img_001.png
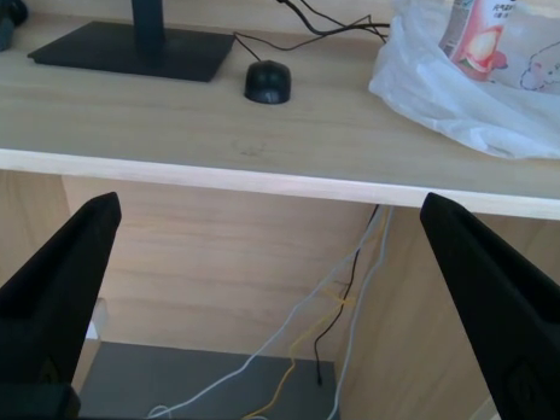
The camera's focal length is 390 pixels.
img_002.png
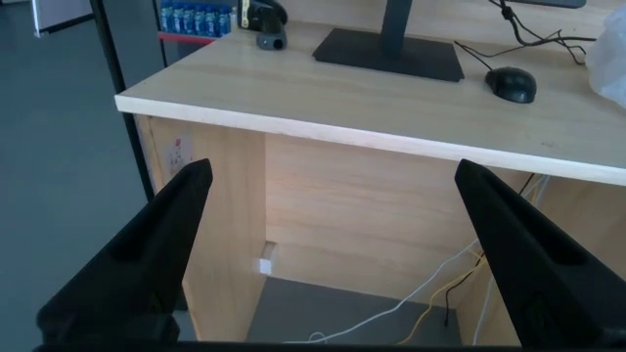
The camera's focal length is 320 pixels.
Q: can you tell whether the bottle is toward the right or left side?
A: Left.
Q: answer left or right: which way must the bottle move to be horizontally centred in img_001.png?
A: Left.
